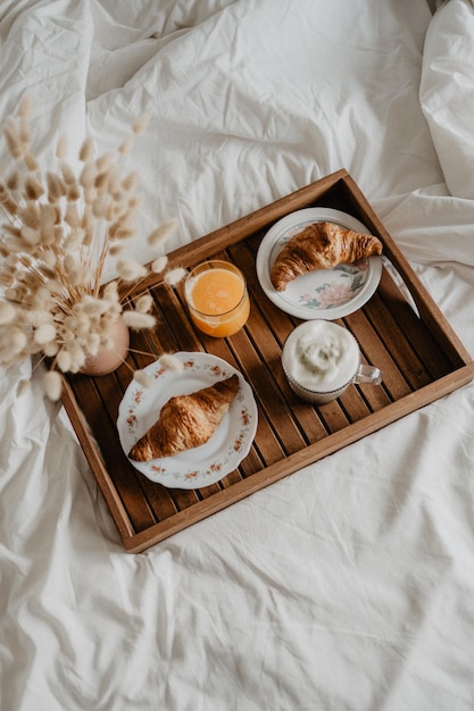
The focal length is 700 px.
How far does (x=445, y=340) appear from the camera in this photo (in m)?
1.27

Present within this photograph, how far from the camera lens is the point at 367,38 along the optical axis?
1.56 metres

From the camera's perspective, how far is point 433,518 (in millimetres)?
1204

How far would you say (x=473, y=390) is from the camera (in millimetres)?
1289

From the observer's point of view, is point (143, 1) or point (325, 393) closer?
point (325, 393)

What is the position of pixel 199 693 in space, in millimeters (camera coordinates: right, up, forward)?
(-62, -556, 1153)

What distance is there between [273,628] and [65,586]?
0.37m

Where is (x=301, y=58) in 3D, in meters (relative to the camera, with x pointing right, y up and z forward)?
(0.14, 0.65, 1.54)

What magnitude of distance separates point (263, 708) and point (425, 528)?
0.40 metres

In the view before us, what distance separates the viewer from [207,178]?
58.6 inches

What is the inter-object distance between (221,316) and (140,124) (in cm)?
39

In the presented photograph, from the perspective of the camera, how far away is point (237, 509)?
4.09ft

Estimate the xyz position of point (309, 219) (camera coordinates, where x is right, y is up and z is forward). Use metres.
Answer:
(0.15, 0.27, 1.40)

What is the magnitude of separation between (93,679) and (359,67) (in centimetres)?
133

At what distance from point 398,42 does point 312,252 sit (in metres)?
0.60

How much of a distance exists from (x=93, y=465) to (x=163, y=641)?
0.32 m

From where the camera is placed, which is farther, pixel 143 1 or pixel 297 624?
pixel 143 1

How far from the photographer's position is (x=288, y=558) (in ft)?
3.96

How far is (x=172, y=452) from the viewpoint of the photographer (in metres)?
1.22

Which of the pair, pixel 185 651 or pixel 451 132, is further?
pixel 451 132

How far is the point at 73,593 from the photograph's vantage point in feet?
3.98
